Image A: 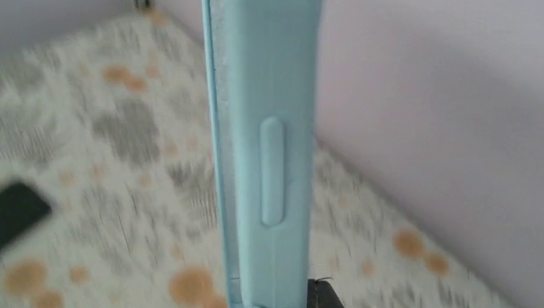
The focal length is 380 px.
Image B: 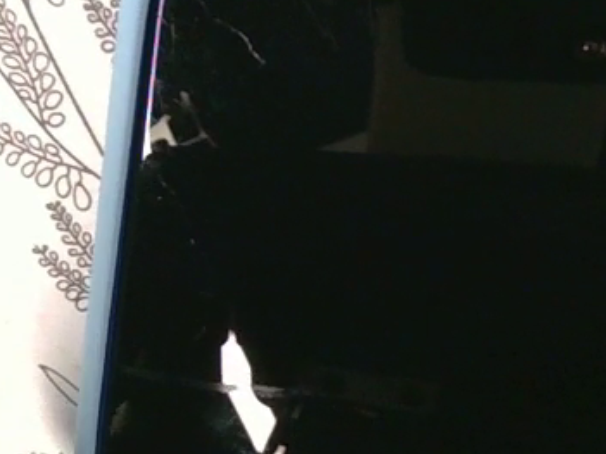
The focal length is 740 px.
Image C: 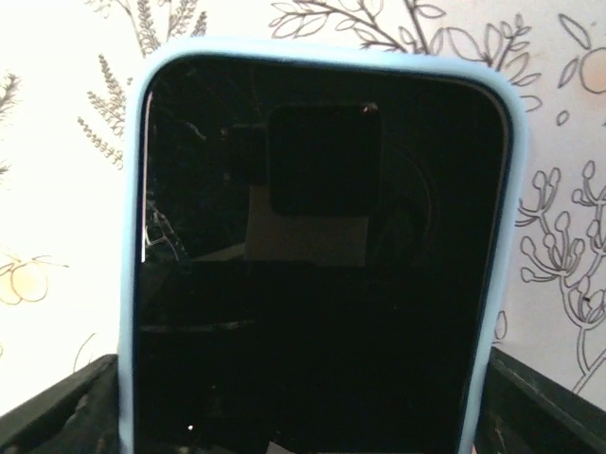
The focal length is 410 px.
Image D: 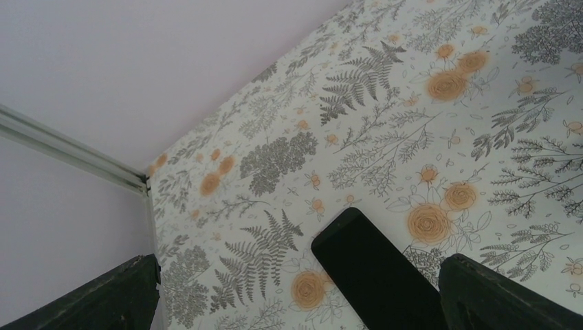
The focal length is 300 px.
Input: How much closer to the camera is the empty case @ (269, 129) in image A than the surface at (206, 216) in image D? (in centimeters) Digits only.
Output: 39.6
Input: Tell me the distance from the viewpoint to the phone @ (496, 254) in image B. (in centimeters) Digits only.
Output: 8.2
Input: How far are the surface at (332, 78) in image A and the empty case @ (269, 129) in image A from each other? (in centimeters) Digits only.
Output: 45.3
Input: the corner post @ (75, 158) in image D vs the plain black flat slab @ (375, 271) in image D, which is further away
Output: corner post
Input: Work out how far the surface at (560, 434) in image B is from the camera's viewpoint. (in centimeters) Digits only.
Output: 8.7
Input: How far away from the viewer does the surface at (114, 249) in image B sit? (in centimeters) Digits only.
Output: 9.2
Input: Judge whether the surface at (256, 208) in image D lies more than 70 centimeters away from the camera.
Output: No
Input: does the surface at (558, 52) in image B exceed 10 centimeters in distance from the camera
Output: No
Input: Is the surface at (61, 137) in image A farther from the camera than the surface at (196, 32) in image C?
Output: Yes
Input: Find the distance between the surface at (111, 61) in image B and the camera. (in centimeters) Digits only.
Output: 8.8
